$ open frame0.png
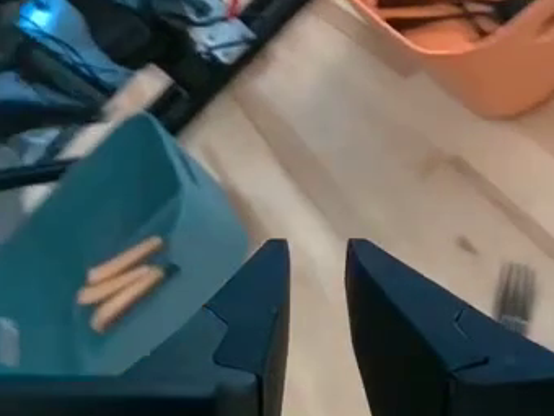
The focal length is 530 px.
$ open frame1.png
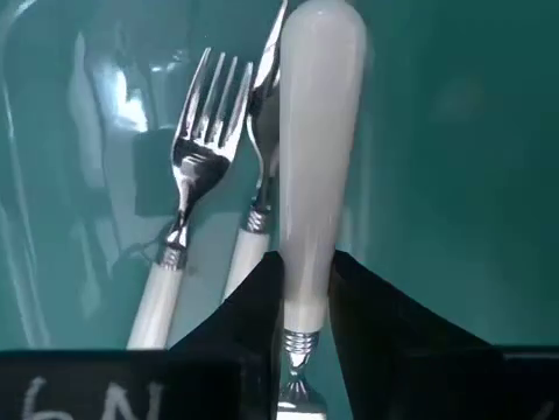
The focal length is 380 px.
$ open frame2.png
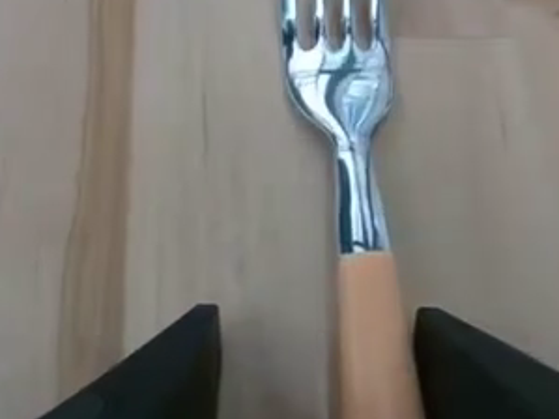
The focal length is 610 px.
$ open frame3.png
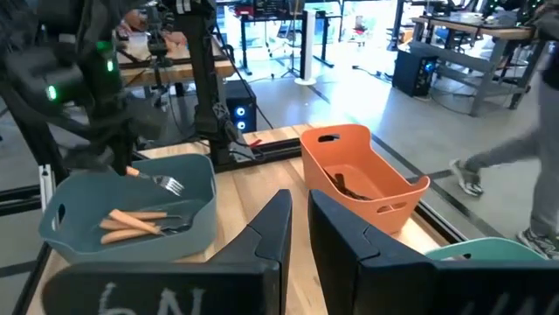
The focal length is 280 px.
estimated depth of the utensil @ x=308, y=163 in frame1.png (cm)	8.8
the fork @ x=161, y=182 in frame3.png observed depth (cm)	52.4
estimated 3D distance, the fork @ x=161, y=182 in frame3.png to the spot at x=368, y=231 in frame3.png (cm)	51.1
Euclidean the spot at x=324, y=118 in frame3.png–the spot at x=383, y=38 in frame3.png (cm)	294.1
